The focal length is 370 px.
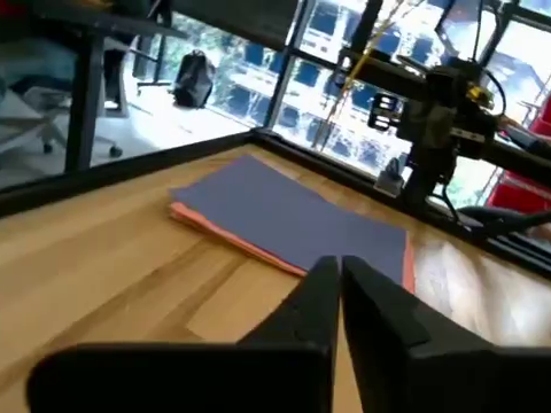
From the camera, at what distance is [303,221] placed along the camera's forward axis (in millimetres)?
532

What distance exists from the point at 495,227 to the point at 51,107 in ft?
6.678

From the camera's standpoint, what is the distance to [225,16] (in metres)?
3.504

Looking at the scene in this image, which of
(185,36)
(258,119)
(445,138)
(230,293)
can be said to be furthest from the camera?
(258,119)

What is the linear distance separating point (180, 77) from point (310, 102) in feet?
4.324

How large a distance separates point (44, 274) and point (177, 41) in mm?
3960

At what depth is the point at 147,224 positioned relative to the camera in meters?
0.423

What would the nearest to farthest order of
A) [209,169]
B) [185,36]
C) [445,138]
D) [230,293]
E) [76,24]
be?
[230,293], [445,138], [209,169], [76,24], [185,36]

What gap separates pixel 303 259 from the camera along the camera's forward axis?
448 millimetres

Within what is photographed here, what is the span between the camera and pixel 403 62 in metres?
1.079

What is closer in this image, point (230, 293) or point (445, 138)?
point (230, 293)

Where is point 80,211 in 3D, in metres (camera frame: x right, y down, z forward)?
(-0.205, 0.006, 0.406)

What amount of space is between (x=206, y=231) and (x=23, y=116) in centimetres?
191.8

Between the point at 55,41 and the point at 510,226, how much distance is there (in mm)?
1795

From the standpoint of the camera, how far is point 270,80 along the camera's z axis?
3696 millimetres

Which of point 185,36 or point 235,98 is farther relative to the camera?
point 235,98

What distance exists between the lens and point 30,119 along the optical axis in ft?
6.304

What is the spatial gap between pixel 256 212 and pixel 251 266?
106mm

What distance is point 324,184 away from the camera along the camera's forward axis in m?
0.738

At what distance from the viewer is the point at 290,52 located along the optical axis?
11.597 ft

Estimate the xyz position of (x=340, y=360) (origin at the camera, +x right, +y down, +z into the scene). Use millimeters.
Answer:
(58, 138, 326)

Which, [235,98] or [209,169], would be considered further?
[235,98]

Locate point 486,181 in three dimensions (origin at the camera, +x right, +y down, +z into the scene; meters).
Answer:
(1.598, -0.187, 2.706)
